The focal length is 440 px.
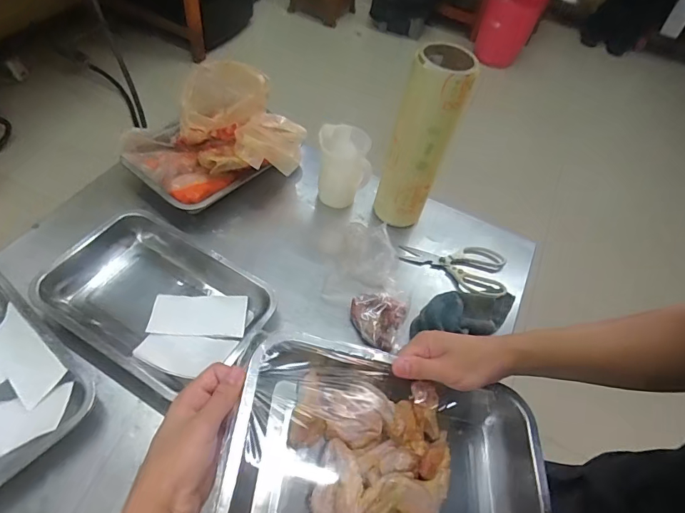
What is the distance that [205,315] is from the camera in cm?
68.3

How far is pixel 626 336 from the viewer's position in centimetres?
44.8

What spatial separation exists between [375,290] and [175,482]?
1.535ft

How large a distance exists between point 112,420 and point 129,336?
0.12 metres

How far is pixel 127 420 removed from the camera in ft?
1.90

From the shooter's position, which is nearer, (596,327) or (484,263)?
(596,327)

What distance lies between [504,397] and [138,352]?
19.23 inches

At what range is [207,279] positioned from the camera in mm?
709

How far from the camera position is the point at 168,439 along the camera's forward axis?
0.36m

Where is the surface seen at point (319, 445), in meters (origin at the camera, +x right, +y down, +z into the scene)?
(-0.022, 0.177, 0.410)

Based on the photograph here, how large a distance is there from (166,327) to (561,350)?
537mm

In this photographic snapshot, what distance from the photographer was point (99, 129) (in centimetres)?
214.6

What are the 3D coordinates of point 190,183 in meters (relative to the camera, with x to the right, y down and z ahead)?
(-0.267, -0.128, 0.771)

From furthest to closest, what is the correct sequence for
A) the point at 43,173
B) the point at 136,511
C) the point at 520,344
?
the point at 43,173 → the point at 520,344 → the point at 136,511

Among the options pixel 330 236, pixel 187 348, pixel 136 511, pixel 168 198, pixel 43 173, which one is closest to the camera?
pixel 136 511

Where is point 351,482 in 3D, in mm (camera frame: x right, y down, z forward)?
(8, 202, 394)

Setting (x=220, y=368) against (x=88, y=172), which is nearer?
(x=220, y=368)

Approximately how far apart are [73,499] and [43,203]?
5.919ft

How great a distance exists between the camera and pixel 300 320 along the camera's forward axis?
0.70 meters

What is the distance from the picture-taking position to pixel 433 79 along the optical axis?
606 mm

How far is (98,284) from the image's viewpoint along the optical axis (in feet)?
2.19

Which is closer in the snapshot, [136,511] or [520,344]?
[136,511]

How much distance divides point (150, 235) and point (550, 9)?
258.4 centimetres
